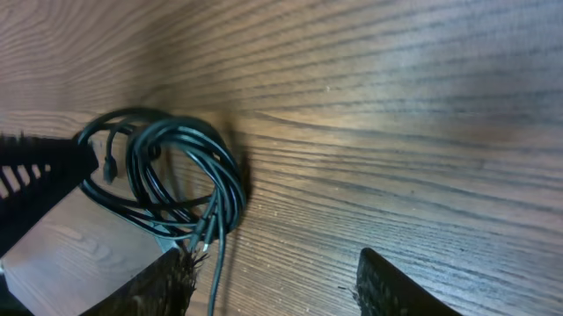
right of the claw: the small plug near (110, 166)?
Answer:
No
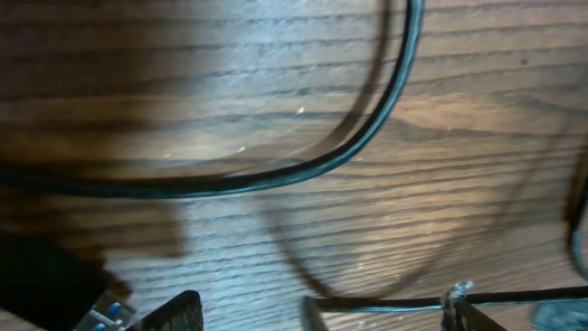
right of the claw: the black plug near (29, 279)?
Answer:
No
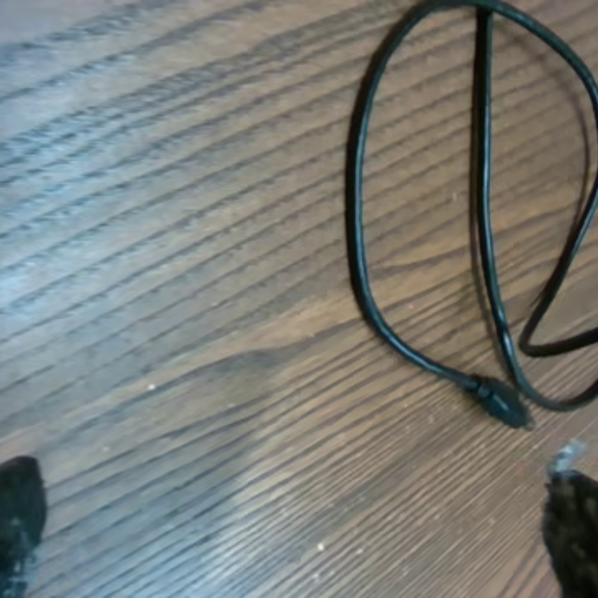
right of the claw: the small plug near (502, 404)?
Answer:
Yes
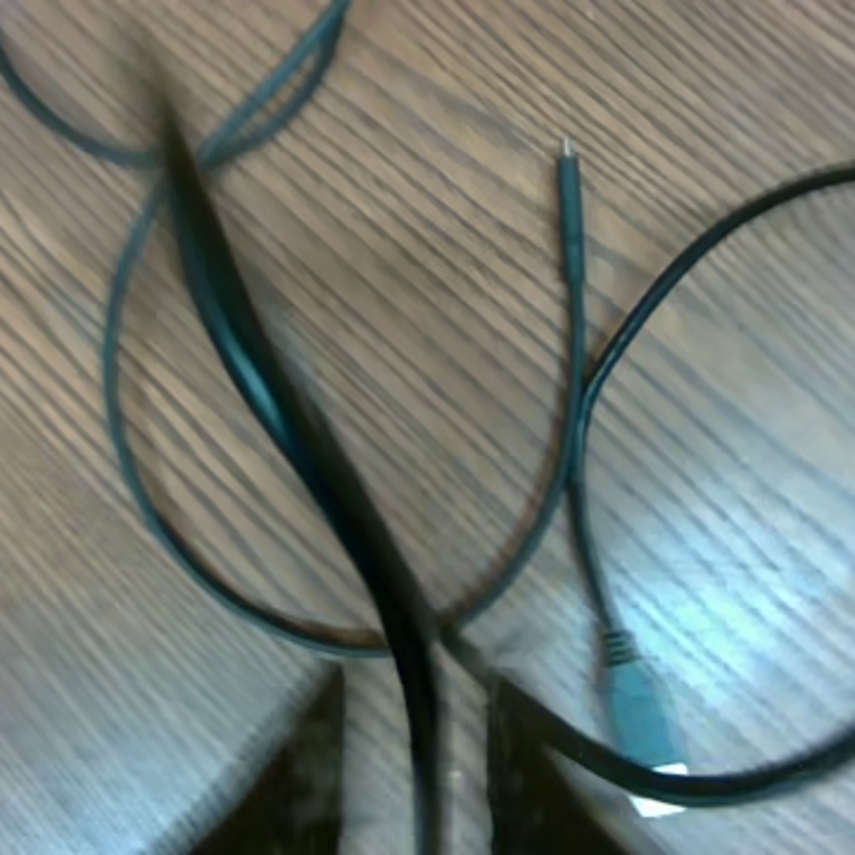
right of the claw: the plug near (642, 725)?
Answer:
Yes
